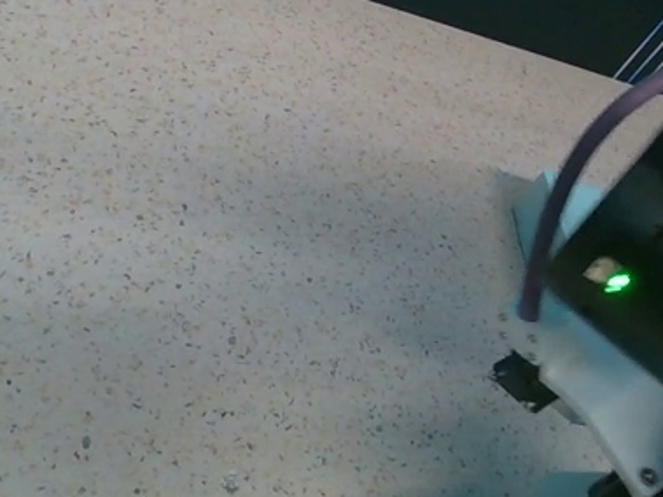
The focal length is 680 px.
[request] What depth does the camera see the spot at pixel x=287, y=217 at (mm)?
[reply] 402 millimetres
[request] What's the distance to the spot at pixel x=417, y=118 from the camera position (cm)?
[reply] 51.3 centimetres
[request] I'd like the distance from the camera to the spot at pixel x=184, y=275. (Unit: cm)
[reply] 35.0 centimetres
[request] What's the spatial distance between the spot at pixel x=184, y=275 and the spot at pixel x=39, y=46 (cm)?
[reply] 17.6 centimetres
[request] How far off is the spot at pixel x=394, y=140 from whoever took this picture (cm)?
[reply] 48.6 centimetres
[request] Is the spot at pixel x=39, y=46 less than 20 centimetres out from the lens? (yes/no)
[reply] no
